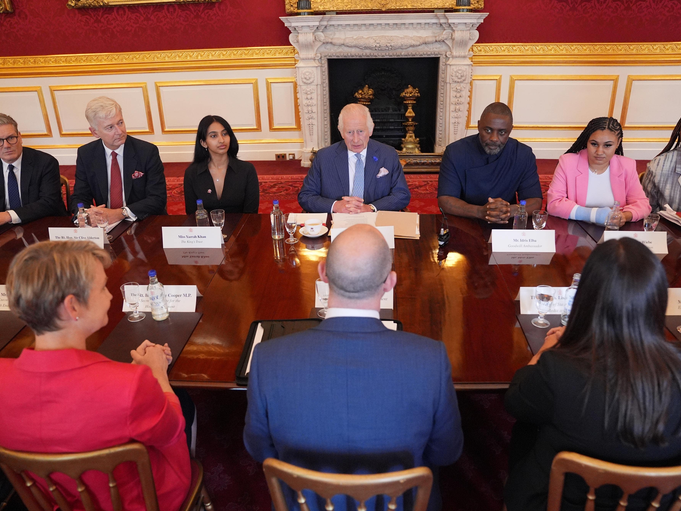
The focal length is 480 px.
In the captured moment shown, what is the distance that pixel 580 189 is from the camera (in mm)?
2651

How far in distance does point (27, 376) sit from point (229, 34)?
204 inches

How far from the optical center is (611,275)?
1.06 metres

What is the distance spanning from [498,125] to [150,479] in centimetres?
240

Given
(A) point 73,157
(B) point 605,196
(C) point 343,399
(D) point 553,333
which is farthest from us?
(A) point 73,157

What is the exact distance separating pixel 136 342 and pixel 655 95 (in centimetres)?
604

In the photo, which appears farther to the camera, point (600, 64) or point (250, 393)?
point (600, 64)

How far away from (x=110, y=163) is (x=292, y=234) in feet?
4.85

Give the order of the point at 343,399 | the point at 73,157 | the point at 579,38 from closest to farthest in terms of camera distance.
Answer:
1. the point at 343,399
2. the point at 579,38
3. the point at 73,157

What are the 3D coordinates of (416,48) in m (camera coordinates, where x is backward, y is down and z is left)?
(-5.28, -2.30, -0.84)

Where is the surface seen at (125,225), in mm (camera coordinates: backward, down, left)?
(-2607, -162, 1156)

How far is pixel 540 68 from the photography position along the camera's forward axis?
5.32 meters

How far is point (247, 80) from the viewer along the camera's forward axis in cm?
563

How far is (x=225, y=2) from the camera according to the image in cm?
530

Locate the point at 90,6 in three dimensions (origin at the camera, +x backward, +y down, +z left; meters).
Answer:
(-5.37, -2.75, 2.76)

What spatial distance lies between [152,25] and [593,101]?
5.10m

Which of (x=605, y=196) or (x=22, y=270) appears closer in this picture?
(x=22, y=270)

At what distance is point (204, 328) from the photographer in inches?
64.4

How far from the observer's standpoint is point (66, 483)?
1.23 meters

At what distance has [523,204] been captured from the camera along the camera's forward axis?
92.6 inches

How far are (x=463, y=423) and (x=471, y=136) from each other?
1.69 metres

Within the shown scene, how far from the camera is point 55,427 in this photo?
110 cm

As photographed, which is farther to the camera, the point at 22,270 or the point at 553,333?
the point at 553,333
